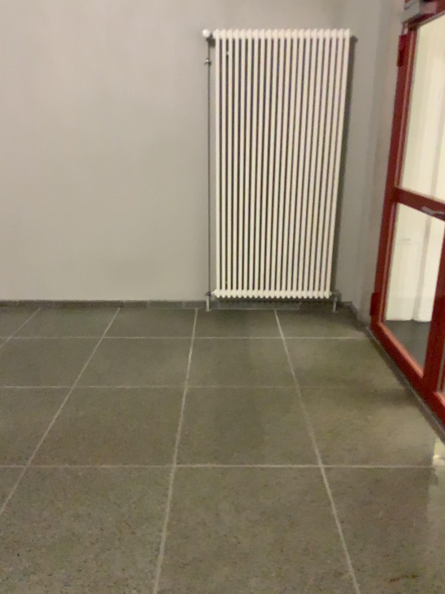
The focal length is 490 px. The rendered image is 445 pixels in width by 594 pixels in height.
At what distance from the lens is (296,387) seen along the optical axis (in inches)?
115

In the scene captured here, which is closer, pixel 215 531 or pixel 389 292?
pixel 215 531

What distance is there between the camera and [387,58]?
128 inches

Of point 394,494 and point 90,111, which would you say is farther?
point 90,111

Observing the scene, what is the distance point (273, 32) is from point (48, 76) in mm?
1705

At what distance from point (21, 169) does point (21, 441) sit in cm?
235

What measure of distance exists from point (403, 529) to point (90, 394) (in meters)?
1.78

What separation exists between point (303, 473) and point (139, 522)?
29.5 inches

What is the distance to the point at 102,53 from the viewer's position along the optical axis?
361 centimetres

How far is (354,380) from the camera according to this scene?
2.99 m

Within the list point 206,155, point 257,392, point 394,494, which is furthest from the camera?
point 206,155

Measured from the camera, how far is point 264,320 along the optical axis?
394 cm

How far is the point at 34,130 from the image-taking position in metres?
3.80

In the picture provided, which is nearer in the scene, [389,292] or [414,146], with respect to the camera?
[414,146]

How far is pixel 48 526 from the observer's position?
1.89m

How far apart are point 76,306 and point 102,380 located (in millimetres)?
1390

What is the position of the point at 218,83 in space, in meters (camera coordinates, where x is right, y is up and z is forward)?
(-0.03, 1.52, 3.57)

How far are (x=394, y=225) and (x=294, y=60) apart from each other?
1.42 meters

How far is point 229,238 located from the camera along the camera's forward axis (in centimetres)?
393

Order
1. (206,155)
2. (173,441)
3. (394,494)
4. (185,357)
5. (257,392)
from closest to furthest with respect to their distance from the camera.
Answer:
(394,494) < (173,441) < (257,392) < (185,357) < (206,155)

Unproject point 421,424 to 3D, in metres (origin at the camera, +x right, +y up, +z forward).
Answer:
(1.04, -0.70, 2.53)

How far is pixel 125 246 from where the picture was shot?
4.08 meters

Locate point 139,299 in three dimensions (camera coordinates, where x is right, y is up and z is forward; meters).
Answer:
(-0.72, -0.08, 4.26)
